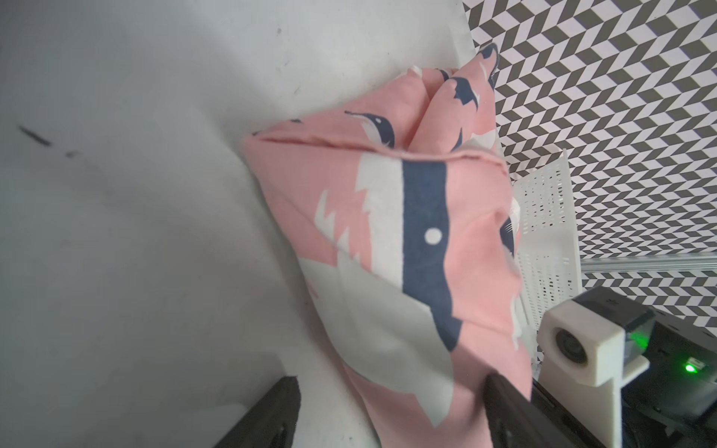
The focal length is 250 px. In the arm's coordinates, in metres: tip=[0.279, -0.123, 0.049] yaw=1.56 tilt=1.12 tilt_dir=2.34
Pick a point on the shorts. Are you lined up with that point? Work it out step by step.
Shorts: at (388, 252)
Going straight down, the gripper lands at: (370, 375)
Gap right in the image ≈ -0.020 m, ignoring height (the point only appears right of the landing spot because of the viewpoint)
Gap up in the image ≈ 0.040 m
Image right, in the arm's axes = (cos(yaw), sin(yaw)) = (cos(1.56), sin(1.56)) = (0.011, 1.000)
Image up, in the arm's axes = (-sin(yaw), cos(yaw)) = (-1.000, 0.011)
Move = gap right × image right + gap up × image up = -0.020 × (0.011, 1.000) + 0.040 × (-1.000, 0.011) = (-0.040, -0.020) m
Target = tip + move = (0.279, -0.123) + (-0.040, -0.020) = (0.239, -0.143) m
Distance to move = √((-0.040)² + (-0.020)²) = 0.045 m
Lined up (within 0.02 m)? 0.045 ≥ 0.02, so no
